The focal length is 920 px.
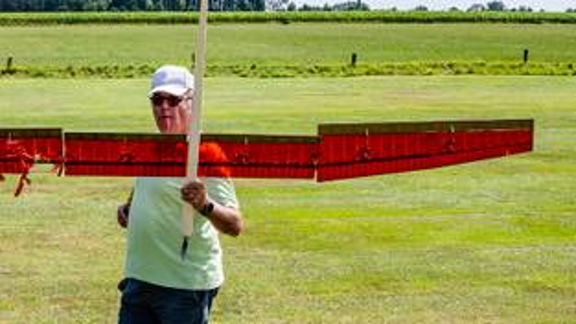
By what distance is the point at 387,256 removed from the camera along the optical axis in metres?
10.7

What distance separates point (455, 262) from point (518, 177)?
557 cm

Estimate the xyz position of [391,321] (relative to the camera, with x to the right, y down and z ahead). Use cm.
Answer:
(87, 138, 840)

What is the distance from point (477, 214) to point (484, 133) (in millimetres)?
7526

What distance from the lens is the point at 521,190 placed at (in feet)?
48.1

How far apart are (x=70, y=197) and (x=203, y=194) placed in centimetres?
898

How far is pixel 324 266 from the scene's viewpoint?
10.1m

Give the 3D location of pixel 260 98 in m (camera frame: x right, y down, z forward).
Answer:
(-0.89, -2.01, 29.31)

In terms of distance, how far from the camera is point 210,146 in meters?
5.05

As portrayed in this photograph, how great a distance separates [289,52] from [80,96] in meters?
40.9

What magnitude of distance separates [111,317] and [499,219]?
6328 millimetres

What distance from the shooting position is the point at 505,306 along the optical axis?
902 cm

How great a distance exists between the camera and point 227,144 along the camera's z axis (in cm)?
516

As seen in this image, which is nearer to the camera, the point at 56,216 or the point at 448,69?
the point at 56,216

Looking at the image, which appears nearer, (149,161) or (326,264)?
(149,161)

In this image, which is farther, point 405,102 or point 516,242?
point 405,102

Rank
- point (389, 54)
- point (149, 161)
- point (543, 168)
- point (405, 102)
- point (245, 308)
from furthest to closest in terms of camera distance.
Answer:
1. point (389, 54)
2. point (405, 102)
3. point (543, 168)
4. point (245, 308)
5. point (149, 161)

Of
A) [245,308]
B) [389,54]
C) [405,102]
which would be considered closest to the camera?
[245,308]

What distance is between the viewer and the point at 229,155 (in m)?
5.19

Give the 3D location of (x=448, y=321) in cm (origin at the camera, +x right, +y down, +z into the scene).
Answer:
(137, 138, 850)

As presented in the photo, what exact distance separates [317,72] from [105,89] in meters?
12.8

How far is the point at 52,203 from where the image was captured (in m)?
12.9

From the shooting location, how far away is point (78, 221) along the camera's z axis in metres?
11.8
